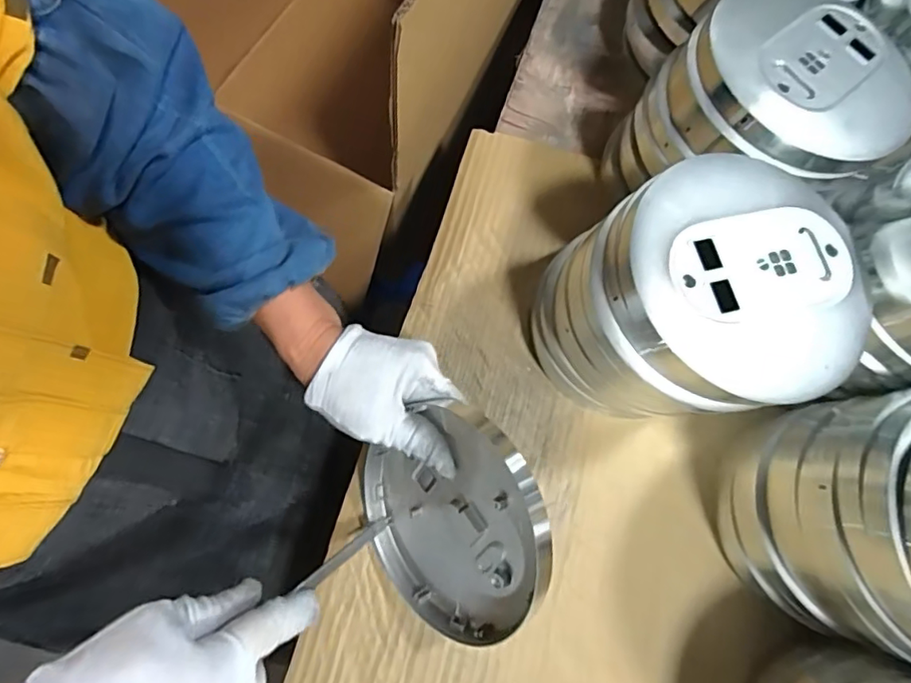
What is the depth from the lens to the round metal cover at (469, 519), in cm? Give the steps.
Edges: (455, 405), (455, 642)
Real size across the view ≈ 14.5 cm
Size in pixels = 642 − 405 = 237 px
Focal length ≈ 550 px
Distance from the camera = focal length × real size / size in pixels = 550 × 14.5 / 237 = 33.6 cm
